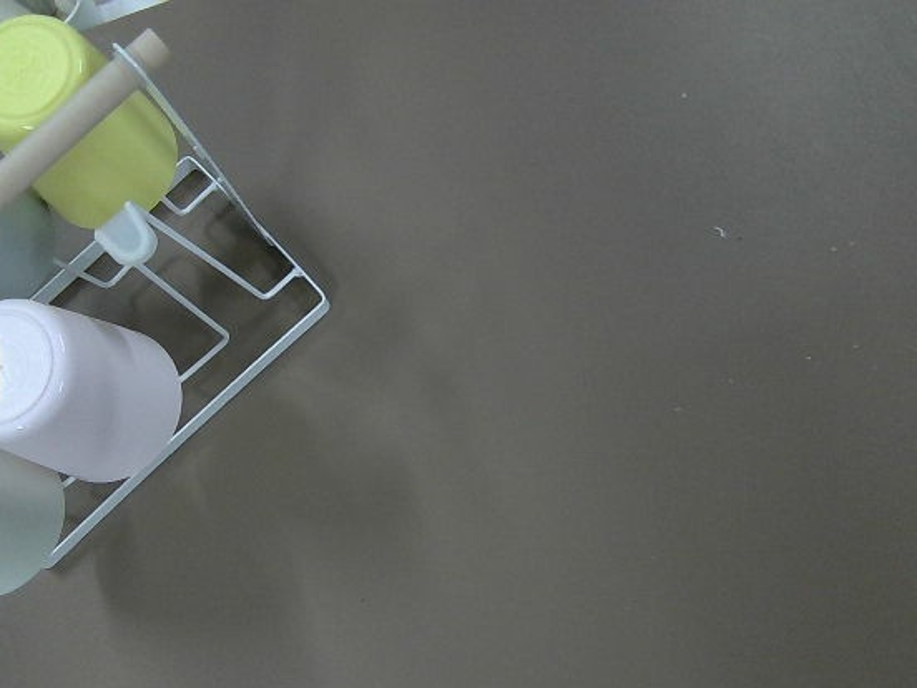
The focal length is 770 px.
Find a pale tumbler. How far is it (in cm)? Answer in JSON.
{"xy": [73, 391], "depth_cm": 29.6}
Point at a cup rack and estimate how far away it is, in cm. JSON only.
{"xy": [288, 303], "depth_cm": 45.7}
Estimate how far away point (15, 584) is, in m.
0.349
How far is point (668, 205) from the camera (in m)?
0.440
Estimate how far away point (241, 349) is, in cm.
45.6
